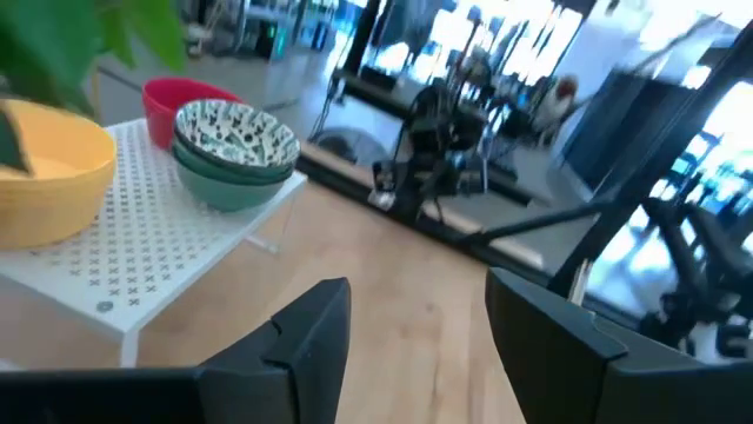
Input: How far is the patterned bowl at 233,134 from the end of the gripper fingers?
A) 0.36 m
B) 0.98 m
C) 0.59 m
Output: A) 0.36 m
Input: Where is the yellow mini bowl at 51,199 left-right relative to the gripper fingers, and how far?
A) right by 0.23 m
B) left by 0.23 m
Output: B) left by 0.23 m
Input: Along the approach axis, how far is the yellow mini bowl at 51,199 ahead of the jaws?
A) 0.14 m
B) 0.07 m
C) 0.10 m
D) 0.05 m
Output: A) 0.14 m
